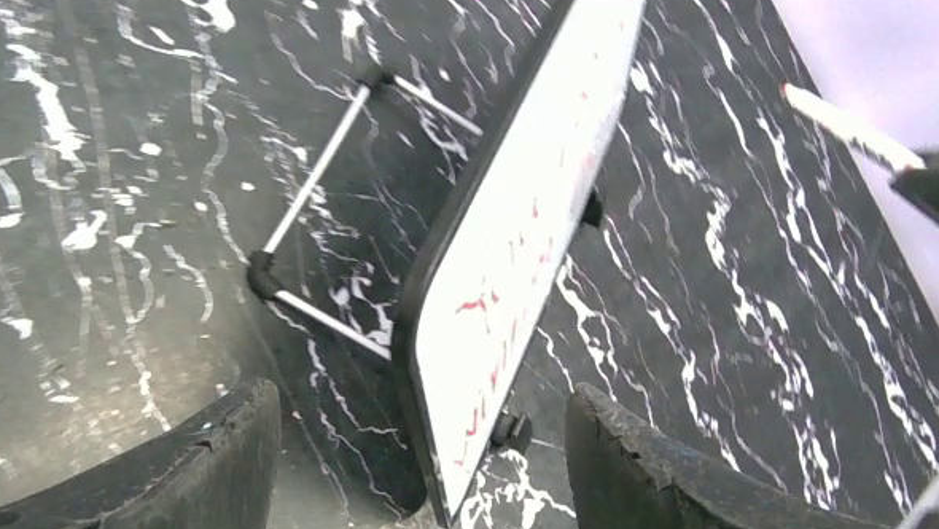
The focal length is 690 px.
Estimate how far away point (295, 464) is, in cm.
32.6
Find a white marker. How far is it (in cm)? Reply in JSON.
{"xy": [866, 139], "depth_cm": 31.6}
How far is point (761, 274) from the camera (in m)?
0.531
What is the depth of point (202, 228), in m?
0.334
